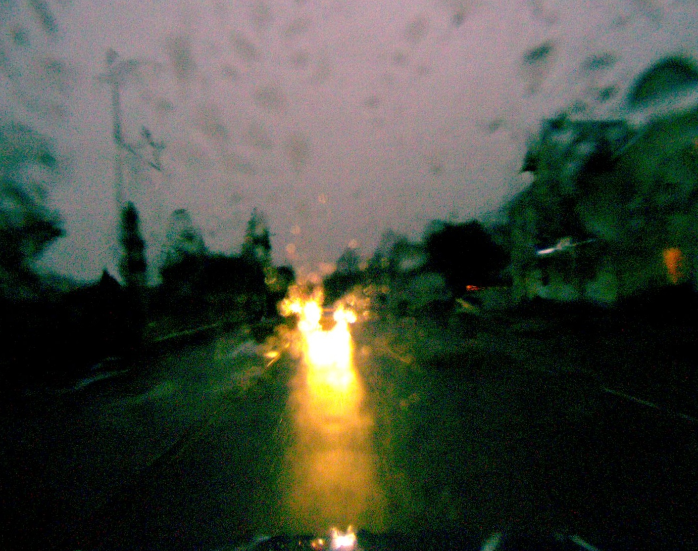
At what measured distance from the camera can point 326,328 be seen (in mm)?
29495

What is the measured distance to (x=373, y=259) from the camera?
5644 cm

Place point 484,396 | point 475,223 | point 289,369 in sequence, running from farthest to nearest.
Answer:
point 475,223, point 289,369, point 484,396

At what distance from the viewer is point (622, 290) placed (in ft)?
81.6

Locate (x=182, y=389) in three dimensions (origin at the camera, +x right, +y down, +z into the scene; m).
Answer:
(-3.40, 2.33, 8.97)

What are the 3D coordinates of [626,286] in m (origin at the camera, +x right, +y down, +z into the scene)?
(15.14, 0.70, 24.87)

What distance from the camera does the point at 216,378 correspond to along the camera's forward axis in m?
10.3

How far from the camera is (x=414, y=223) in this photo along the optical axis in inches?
417

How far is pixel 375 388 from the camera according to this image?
9008 mm

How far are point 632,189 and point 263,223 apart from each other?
165 feet

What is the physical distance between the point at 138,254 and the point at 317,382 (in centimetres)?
977

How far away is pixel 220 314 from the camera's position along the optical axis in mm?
24838

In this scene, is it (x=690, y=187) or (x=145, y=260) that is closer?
(x=145, y=260)

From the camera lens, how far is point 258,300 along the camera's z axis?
4380 centimetres

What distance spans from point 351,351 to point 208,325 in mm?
9287

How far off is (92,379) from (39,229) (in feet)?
10.4

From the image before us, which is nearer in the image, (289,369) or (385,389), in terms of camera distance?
(385,389)

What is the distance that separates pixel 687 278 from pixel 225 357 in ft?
83.5

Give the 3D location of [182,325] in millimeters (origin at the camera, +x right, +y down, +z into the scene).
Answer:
(-6516, 1979, 17339)

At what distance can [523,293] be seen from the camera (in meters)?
32.1

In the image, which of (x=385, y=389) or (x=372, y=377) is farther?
(x=372, y=377)

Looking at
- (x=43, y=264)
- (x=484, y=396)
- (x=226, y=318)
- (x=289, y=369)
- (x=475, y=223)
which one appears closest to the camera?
(x=484, y=396)

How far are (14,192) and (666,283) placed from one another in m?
29.7
